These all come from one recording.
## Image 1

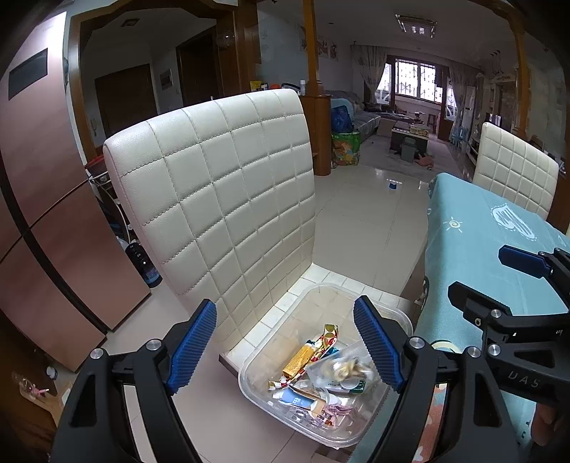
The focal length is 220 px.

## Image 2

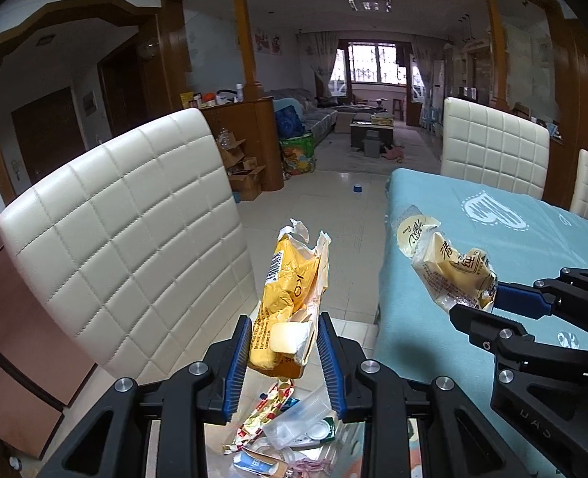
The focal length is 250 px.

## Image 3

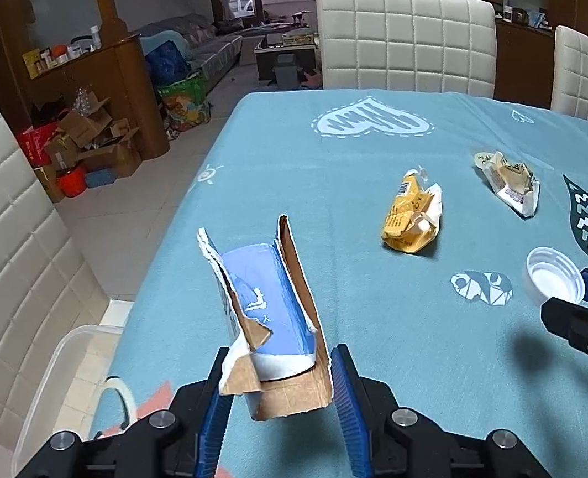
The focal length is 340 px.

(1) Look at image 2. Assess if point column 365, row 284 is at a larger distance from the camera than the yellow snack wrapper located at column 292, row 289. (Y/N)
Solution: Y
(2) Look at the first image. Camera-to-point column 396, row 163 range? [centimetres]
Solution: 250.9 cm
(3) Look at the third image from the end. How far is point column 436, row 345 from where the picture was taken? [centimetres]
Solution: 17.2 cm
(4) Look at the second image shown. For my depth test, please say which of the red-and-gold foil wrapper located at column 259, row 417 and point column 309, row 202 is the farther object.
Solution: Point column 309, row 202
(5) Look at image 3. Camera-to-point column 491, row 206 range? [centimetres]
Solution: 29.0 cm
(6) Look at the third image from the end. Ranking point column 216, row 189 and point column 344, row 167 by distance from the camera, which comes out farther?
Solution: Point column 344, row 167
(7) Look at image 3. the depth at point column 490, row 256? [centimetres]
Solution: 24.1 cm
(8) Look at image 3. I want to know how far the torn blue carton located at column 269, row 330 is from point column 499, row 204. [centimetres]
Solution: 28.4 cm
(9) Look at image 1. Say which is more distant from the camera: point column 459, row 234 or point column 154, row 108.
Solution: Point column 154, row 108
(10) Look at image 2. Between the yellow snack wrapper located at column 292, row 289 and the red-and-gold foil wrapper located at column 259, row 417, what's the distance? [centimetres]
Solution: 38.8 cm
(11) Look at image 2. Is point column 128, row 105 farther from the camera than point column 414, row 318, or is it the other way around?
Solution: Point column 128, row 105
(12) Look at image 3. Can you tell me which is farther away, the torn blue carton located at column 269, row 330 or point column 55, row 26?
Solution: Point column 55, row 26
